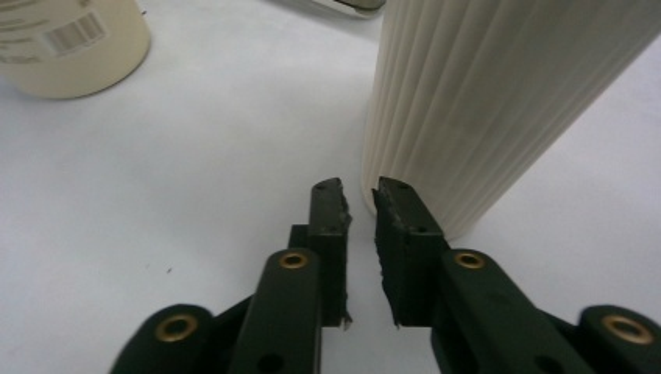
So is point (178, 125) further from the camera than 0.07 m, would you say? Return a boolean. True
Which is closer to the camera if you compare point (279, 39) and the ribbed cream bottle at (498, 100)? The ribbed cream bottle at (498, 100).
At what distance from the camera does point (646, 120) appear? 0.18 m.
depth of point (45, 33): 0.15 m.
